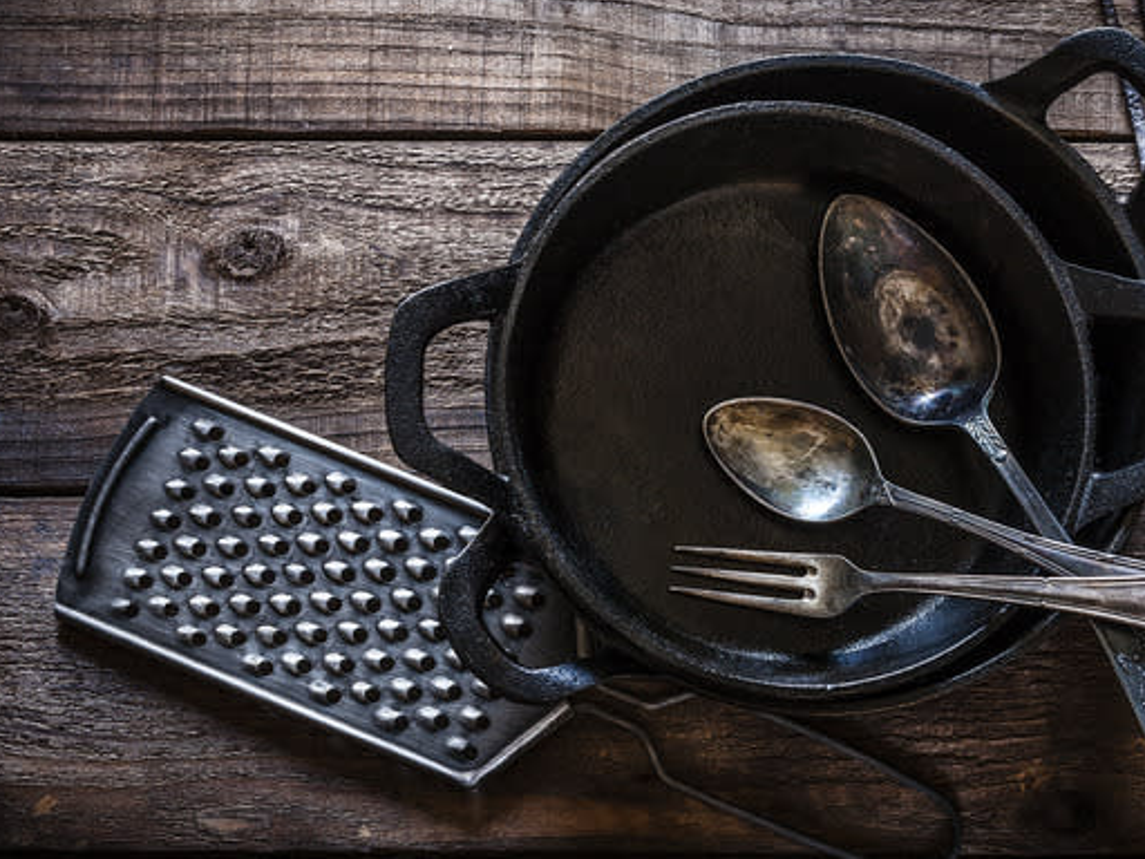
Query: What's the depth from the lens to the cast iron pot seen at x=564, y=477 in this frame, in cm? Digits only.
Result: 55.0
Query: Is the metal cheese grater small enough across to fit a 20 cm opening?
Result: Yes
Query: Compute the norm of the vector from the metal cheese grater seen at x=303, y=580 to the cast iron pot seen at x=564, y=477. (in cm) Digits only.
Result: 8.5
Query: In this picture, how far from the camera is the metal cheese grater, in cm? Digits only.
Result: 55.9
